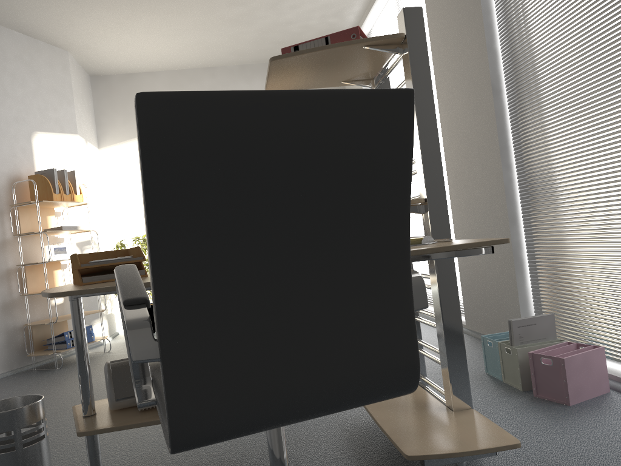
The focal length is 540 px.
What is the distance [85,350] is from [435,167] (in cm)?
137

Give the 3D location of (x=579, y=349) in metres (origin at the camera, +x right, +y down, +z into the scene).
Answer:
(1.14, 0.49, 2.28)

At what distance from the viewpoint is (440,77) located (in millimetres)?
3758

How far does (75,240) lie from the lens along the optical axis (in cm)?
525

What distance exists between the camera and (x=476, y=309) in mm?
3634

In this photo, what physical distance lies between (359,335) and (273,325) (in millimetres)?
171

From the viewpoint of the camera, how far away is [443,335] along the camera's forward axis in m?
1.89

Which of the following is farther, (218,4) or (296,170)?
(218,4)

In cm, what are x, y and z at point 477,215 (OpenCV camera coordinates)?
(107, -11, 344)

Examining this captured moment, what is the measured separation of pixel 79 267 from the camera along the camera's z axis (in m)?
1.85

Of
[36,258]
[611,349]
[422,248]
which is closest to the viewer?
[422,248]

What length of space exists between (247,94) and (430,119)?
1.18m

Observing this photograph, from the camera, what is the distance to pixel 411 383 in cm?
106

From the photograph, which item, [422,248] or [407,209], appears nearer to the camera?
[407,209]

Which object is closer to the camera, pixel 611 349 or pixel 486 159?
pixel 611 349

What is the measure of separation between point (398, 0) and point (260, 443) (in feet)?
12.6

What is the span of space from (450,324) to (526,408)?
644 mm

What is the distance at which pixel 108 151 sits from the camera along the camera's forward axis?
20.5 ft

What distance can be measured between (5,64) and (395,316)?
4.93 m

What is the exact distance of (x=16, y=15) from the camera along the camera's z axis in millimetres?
4574

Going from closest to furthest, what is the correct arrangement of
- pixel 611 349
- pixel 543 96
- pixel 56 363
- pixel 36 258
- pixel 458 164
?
pixel 611 349, pixel 543 96, pixel 458 164, pixel 56 363, pixel 36 258

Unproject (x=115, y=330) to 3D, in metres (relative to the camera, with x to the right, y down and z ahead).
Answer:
(-2.18, 1.09, 6.01)

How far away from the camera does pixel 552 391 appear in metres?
2.24
